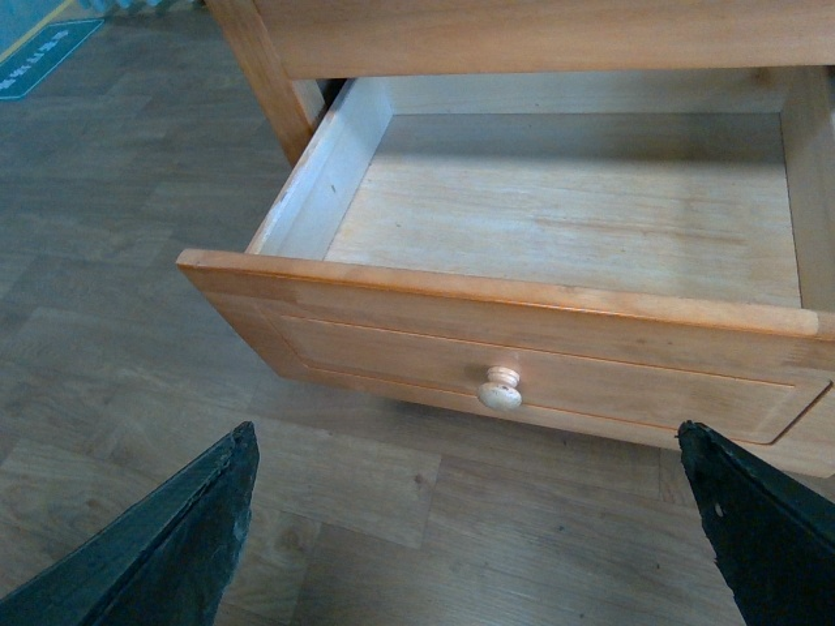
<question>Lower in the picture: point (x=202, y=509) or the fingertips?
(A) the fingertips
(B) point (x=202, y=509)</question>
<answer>B</answer>
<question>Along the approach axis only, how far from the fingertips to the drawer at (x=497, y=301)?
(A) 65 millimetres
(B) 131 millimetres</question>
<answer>B</answer>
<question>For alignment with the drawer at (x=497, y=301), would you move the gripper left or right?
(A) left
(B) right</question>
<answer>B</answer>
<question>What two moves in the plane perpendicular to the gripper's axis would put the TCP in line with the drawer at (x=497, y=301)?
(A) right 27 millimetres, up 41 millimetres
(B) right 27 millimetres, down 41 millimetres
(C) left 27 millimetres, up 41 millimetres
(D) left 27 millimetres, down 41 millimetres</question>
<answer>B</answer>
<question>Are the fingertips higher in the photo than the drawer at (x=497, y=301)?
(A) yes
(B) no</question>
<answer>B</answer>
